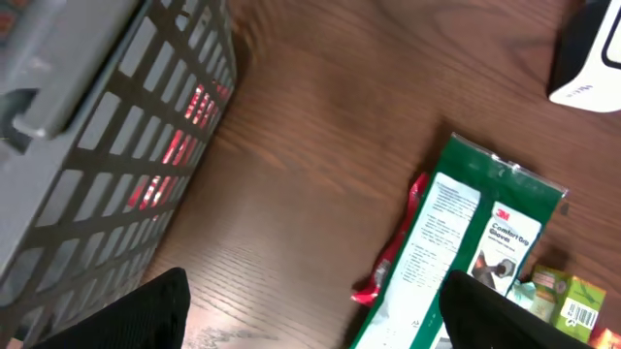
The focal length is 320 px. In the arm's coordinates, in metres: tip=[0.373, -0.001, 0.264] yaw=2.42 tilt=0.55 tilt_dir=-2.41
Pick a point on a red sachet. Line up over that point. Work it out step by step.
Red sachet: at (365, 296)
Going straight down, the gripper lands at: (293, 223)
Offset right in the picture ≈ 0.082 m
Offset up in the picture ≈ -0.080 m
Picture right, in the arm's axes = (cos(yaw), sin(yaw)) = (cos(2.42), sin(2.42)) = (-0.751, 0.661)
Picture up, in the arm's axes = (-sin(yaw), cos(yaw)) = (-0.661, -0.751)
Move = offset right × picture right + offset up × picture up = 0.082 × (-0.751, 0.661) + (-0.080) × (-0.661, -0.751) = (-0.009, 0.114) m
New position = tip + move = (0.373, -0.001) + (-0.009, 0.114) = (0.364, 0.113) m
Length of the move = √((-0.009)² + 0.114²) = 0.114 m
Lined up already (within 0.02 m)? 0.114 ≥ 0.02, so no
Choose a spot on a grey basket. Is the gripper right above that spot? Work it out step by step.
Grey basket: at (93, 182)
Going straight down, the gripper lands at: (293, 223)
Offset right in the picture ≈ -0.098 m
Offset up in the picture ≈ 0.033 m
Picture right, in the arm's axes = (cos(yaw), sin(yaw)) = (cos(2.42), sin(2.42)) = (-0.751, 0.661)
Picture up, in the arm's axes = (-sin(yaw), cos(yaw)) = (-0.661, -0.751)
Move = offset right × picture right + offset up × picture up = -0.098 × (-0.751, 0.661) + 0.033 × (-0.661, -0.751) = (0.052, -0.090) m
New position = tip + move = (0.373, -0.001) + (0.052, -0.090) = (0.425, -0.091) m
Length of the move = √(0.052² + (-0.090)²) = 0.104 m
Lined up (within 0.02 m)? 0.104 ≥ 0.02, so no
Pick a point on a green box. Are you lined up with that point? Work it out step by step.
Green box: at (568, 301)
Going straight down, the gripper lands at: (293, 223)
Offset right in the picture ≈ 0.281 m
Offset up in the picture ≈ -0.075 m
Picture right, in the arm's axes = (cos(yaw), sin(yaw)) = (cos(2.42), sin(2.42)) = (-0.751, 0.661)
Picture up, in the arm's axes = (-sin(yaw), cos(yaw)) = (-0.661, -0.751)
Move = offset right × picture right + offset up × picture up = 0.281 × (-0.751, 0.661) + (-0.075) × (-0.661, -0.751) = (-0.161, 0.242) m
New position = tip + move = (0.373, -0.001) + (-0.161, 0.242) = (0.212, 0.241) m
Length of the move = √((-0.161)² + 0.242²) = 0.291 m
Lined up (within 0.02 m)? 0.291 ≥ 0.02, so no
